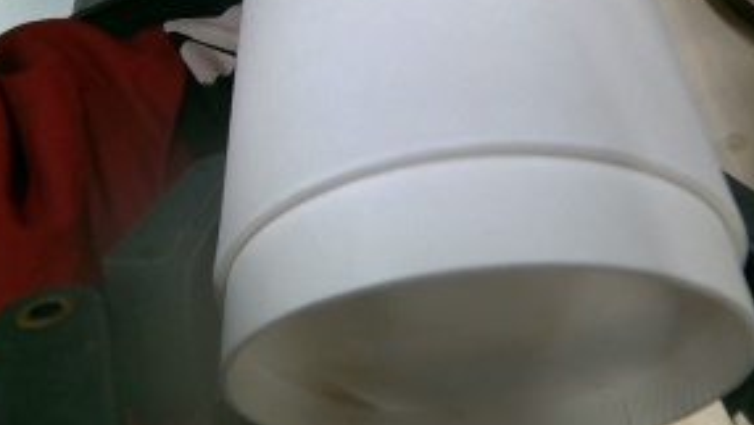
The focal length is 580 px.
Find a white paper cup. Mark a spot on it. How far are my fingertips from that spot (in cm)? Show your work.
Where the fingertips would meet: pixel (439, 183), depth: about 11.2 cm
White paper cup: pixel (470, 98), depth: about 5.6 cm
Forward = object depth - fingertip depth = 5.6 - 11.2 = -5.6 cm
Right of the fingertips: about -0.1 cm
Down from the fingertips: about -1.1 cm
Total distance = sqrt(forward^2 + right^2 + down^2) = sqrt((-5.6)^2 + (-0.1)^2 + (-1.1)^2) = 5.7 cm
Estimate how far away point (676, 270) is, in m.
0.053
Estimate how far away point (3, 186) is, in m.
0.248
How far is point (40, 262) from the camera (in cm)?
23.2
